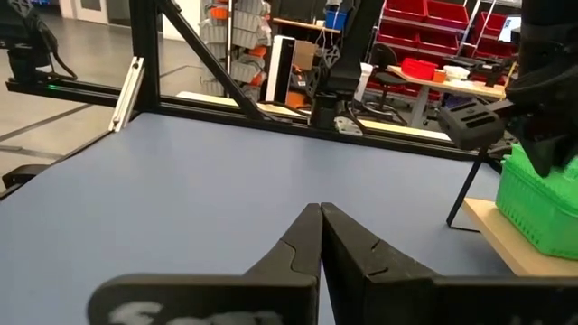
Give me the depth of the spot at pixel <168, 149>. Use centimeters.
approximately 46 centimetres
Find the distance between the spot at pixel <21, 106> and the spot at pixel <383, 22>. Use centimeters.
approximately 354 centimetres
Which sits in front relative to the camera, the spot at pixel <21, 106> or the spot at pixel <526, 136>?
the spot at pixel <526, 136>
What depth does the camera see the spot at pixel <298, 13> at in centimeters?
approximately 329 centimetres
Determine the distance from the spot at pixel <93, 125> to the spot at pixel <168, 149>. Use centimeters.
approximately 234 centimetres
